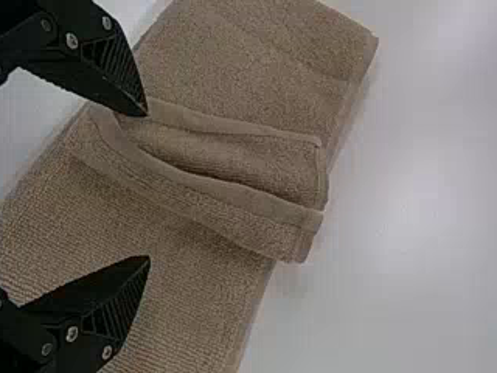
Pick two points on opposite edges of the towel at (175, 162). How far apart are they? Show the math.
Actual size ≈ 16.6 cm
Edge pixels: (86, 107), (310, 247)
Apparent size = √((310 - 86)² + (247 - 107)²) = 264 px
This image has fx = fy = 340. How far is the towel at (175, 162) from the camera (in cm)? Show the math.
Depth = focal length · actual size / apparent size = 340 · 16.6 / 264 = 21.4 cm
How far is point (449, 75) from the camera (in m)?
0.38
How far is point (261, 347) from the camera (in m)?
0.22
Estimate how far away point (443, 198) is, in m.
0.32
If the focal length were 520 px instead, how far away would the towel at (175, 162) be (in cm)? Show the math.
Depth = focal length · actual size / apparent size = 520 · 16.6 / 264 = 32.7 cm
